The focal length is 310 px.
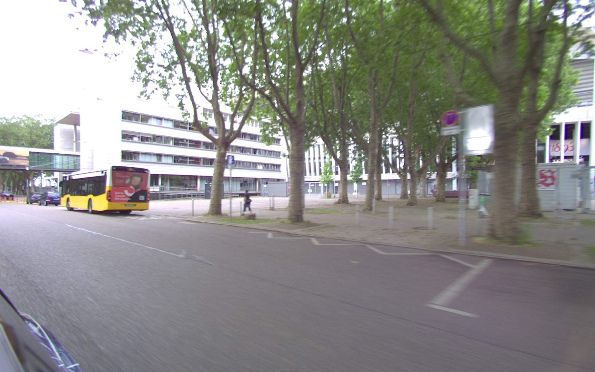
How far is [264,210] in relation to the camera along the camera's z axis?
24181 mm

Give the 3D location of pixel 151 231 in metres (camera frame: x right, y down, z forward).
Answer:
(-5.44, 1.75, 11.91)

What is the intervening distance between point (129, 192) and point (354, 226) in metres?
14.1

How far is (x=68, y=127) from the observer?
59943mm

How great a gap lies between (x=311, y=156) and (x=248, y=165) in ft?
55.8

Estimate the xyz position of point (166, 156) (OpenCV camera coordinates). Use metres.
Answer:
(-20.72, -4.58, 50.78)

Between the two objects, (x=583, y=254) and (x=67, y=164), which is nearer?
(x=583, y=254)

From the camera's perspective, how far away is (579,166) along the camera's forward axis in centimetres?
1798

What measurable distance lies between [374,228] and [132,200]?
49.4ft

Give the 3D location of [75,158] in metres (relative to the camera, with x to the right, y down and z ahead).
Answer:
(-39.56, -4.62, 56.37)

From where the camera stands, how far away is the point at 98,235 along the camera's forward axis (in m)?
10.7

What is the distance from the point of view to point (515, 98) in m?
7.44

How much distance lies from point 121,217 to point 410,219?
17.4m

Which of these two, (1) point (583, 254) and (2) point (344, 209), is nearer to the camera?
(1) point (583, 254)

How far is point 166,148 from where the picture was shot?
51.0m

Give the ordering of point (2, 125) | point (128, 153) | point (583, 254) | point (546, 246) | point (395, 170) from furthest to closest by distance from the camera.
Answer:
point (2, 125) > point (128, 153) > point (395, 170) > point (546, 246) > point (583, 254)

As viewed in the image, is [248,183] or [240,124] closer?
[240,124]

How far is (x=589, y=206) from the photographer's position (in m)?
16.8

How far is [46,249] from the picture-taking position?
26.4 feet

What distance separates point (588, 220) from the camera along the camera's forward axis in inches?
515

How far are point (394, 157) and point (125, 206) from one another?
30337 mm

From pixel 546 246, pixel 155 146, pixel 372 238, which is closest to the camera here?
pixel 546 246

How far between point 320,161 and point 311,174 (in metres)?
4.03
